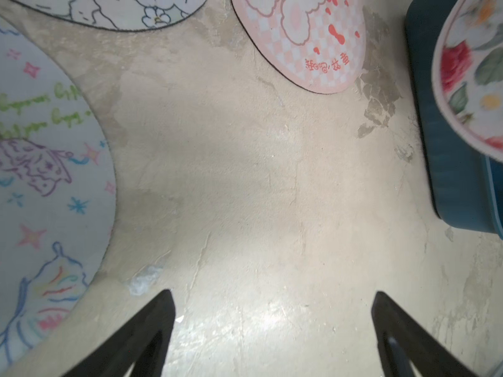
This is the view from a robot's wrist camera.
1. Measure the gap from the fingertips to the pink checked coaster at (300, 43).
8.0in
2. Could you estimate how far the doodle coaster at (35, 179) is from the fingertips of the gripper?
5.2in
